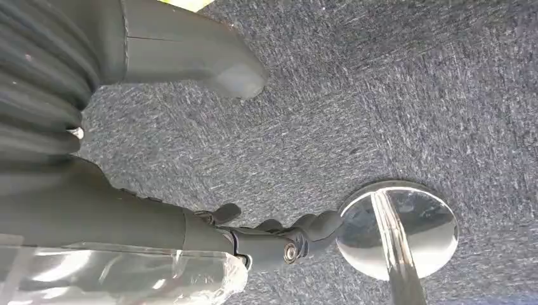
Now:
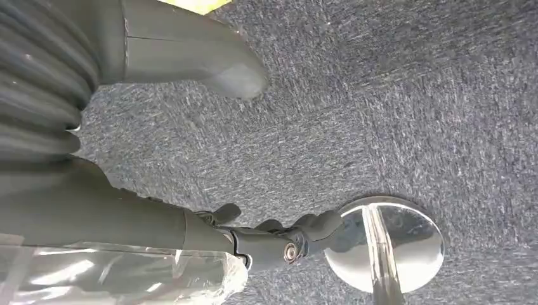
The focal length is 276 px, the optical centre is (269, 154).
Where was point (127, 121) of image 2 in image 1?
[129, 124]
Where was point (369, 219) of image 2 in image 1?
[379, 205]
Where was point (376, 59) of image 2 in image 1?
[375, 41]
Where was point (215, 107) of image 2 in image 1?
[215, 103]
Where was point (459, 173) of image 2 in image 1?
[468, 151]
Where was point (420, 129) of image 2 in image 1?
[424, 109]
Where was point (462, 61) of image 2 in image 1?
[463, 36]
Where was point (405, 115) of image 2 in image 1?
[408, 96]
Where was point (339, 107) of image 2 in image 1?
[341, 93]
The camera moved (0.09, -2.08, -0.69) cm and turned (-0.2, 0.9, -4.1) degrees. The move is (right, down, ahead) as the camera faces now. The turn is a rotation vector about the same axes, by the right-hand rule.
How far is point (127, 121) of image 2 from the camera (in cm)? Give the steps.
In image 1: (129, 124)
Lens distortion: small
Corrected for the turn = (129, 124) rotated by (0.2, -0.9, 4.1) degrees = (126, 113)
Disparity in y = 113 - 121 = -8 px, too small to triangulate
Estimated depth: about 80.6 cm
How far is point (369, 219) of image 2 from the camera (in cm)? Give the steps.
In image 1: (379, 205)
Lens distortion: small
Corrected for the turn = (379, 205) rotated by (0.2, -0.9, 4.1) degrees = (370, 211)
Disparity in y = 211 - 219 = -8 px, too small to triangulate
Estimated depth: about 71.0 cm
